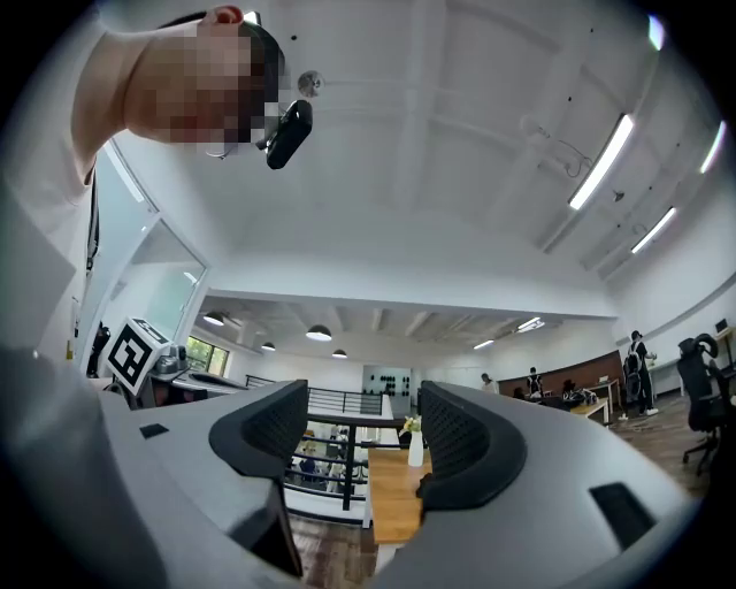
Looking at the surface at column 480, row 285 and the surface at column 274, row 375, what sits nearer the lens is the surface at column 480, row 285.
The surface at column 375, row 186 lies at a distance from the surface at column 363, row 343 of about 6.39 m.
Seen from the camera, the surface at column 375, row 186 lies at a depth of 2.28 m.
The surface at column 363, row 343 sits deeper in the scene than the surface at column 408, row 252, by 5.25 m.
